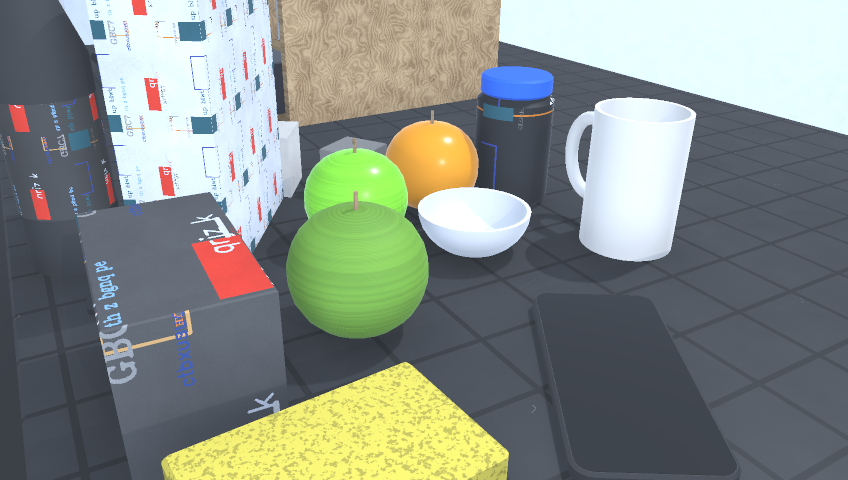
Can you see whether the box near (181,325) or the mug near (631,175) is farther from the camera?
The mug

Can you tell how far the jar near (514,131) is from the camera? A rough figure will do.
53 centimeters

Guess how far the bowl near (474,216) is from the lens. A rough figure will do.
53 centimeters

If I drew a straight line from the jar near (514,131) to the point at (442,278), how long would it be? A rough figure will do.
14 centimeters

